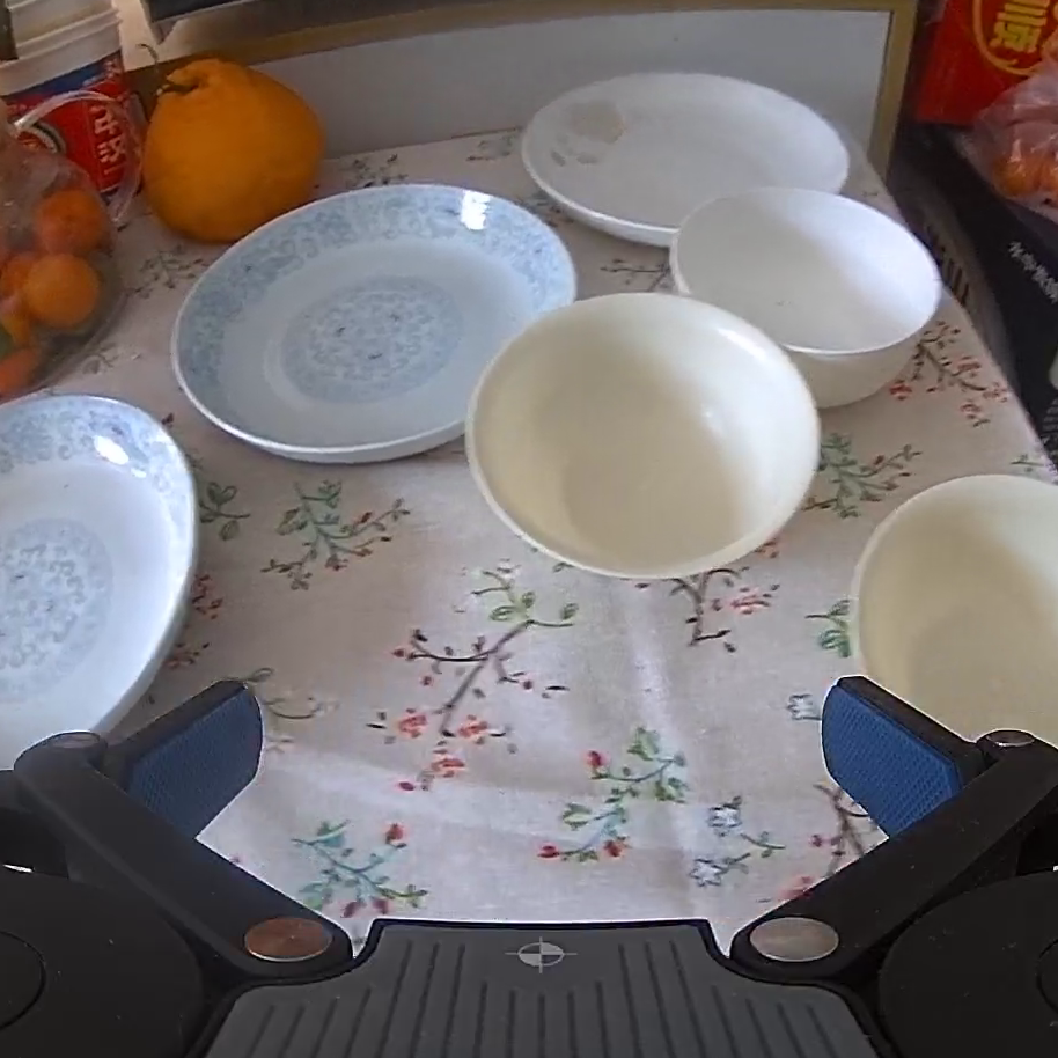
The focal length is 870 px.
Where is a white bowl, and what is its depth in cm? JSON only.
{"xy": [644, 436], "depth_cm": 32.7}
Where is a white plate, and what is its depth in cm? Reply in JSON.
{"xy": [631, 155], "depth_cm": 46.4}
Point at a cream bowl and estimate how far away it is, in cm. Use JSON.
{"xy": [823, 274], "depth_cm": 37.1}
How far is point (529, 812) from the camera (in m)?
0.245
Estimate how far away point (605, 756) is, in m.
0.256
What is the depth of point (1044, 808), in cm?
7.3
